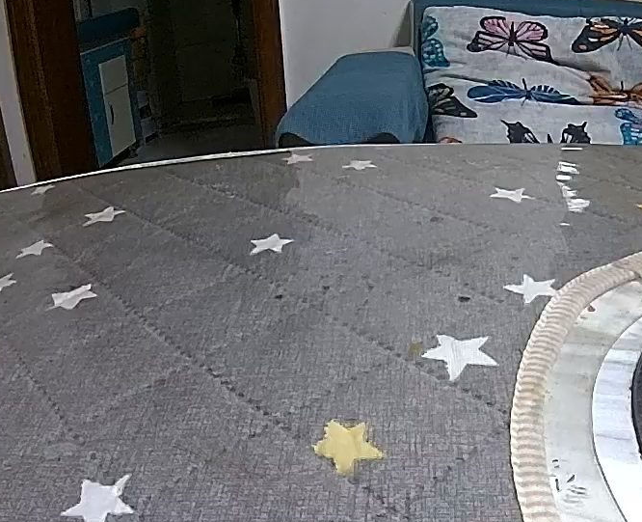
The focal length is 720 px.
Q1. I'm checking: point (12, 509) further than 5 inches from the camera? (yes/no)
A1. yes

Q2. Who's farther from the camera here, point (570, 95) or point (120, 319)?
A2. point (570, 95)

Q3. Is point (471, 236) nearer than 6.8 inches to the camera or not? (yes/no)
A3. no

Q4. What's the camera's distance to point (554, 300)?
A4. approx. 10.0 inches

Q5. Of point (437, 246) and point (173, 150), which sits deeper in the scene?
A5. point (173, 150)

Q6. How far is point (554, 300) away from point (437, 246)?
A6. approx. 2.6 inches

